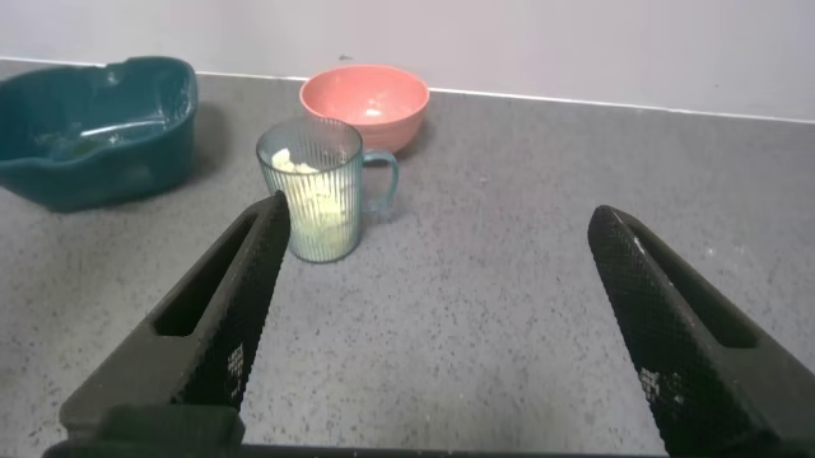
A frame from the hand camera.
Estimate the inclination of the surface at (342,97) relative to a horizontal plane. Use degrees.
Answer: 62
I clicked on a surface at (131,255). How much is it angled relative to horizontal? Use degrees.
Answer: 0
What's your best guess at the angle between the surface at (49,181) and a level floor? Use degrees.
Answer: 70
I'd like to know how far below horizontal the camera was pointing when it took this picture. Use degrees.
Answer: 44
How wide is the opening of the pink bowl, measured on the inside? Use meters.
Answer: 0.135
